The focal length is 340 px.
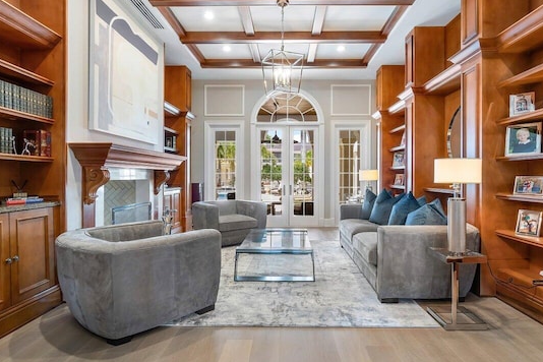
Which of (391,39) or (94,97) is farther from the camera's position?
(391,39)

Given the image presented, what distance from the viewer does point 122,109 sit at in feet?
13.6

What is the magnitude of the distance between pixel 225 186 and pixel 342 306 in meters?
5.00

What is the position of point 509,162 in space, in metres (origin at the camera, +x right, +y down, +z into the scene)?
(2.24, -0.18, 3.10)

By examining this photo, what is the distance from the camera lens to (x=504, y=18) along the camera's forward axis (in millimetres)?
3044

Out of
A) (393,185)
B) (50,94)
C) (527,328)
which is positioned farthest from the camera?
(393,185)

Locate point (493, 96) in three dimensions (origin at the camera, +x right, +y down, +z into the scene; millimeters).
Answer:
(2079, -794, 3095)

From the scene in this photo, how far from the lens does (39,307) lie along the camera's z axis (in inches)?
114

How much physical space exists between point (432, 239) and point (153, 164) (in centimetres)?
349

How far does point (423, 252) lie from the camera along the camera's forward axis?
117 inches

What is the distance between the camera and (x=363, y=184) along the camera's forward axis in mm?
7396

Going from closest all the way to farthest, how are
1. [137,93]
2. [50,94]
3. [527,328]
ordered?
[527,328] < [50,94] < [137,93]

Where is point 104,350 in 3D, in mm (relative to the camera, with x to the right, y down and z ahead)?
(-1110, 1127, 2306)

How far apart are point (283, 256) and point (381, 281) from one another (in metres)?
2.02

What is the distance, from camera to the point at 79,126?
11.2 feet

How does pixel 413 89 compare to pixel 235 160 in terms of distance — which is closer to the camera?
pixel 413 89

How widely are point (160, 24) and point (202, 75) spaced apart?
7.83 ft

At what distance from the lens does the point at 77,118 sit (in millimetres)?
3373

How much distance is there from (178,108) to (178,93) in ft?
0.98

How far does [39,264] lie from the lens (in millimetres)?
2947

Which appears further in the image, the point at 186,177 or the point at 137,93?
the point at 186,177

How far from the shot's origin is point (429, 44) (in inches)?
192

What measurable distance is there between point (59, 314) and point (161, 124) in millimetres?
3229
